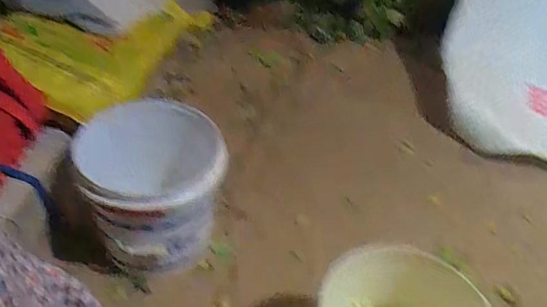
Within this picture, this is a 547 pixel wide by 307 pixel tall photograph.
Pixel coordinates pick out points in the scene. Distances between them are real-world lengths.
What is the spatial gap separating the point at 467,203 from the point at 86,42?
1003mm

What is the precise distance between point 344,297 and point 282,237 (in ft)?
1.009

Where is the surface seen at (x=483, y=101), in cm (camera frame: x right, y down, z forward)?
(64.6, -16.0, 139.8)

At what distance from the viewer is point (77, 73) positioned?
85.5cm

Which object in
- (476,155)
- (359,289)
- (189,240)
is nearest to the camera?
(359,289)

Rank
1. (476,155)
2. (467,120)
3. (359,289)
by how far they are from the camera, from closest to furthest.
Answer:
(359,289) → (476,155) → (467,120)

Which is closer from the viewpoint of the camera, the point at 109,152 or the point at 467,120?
the point at 109,152

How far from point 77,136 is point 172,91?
0.618 meters

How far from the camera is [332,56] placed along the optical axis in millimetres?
1590

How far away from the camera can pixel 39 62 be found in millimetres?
841

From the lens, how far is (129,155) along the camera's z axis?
86.4 cm

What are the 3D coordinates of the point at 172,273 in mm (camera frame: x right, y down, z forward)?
(-196, 233, 885)

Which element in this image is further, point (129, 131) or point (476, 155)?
point (476, 155)

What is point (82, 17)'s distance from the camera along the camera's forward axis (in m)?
0.914

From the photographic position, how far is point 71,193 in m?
0.888

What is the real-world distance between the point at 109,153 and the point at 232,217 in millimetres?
302

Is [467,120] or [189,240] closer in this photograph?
[189,240]

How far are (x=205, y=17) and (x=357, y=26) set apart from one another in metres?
0.483

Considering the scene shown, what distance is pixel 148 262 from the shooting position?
79.9 centimetres

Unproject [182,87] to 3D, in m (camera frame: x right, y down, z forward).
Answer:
(-0.287, -0.209, 1.439)

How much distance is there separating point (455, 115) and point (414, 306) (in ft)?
2.282

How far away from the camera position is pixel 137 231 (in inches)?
30.74

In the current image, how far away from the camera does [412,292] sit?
0.902 m
